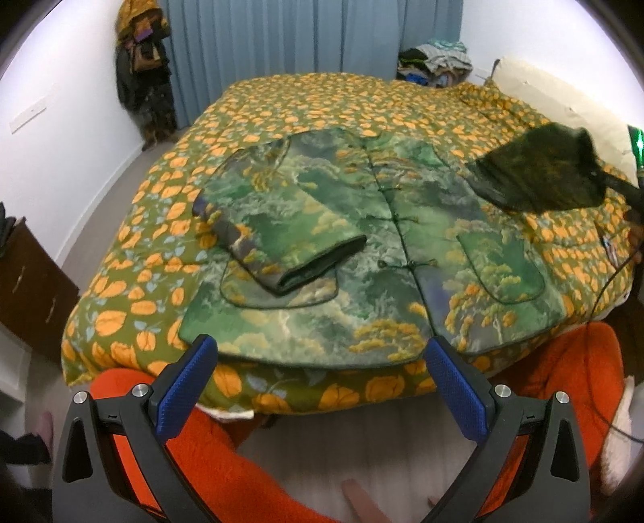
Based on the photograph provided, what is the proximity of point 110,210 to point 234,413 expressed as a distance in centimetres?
175.2

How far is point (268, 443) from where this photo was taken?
55.8 centimetres

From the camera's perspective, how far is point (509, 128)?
2.839 feet

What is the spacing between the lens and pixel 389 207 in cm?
39.3

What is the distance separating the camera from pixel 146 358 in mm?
215

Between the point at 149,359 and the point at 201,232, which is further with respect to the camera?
the point at 201,232

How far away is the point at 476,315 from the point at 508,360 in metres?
0.124

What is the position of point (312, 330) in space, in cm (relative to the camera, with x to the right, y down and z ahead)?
(-0.7, 6.3, 23.9)

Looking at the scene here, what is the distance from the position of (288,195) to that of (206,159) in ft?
1.135

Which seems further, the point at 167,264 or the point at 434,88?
the point at 434,88

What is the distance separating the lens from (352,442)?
1.834ft

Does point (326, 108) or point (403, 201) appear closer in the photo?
point (403, 201)

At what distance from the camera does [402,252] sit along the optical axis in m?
0.320

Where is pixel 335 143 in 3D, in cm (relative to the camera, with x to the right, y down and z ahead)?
(3.6, -29.2, 54.0)

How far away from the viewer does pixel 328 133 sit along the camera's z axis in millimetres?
566

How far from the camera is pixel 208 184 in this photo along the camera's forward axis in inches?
14.94

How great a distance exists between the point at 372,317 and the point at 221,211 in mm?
245

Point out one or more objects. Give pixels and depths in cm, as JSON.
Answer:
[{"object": "jacket", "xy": [362, 250], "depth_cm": 32.1}, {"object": "bed", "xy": [322, 101], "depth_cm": 88.9}]
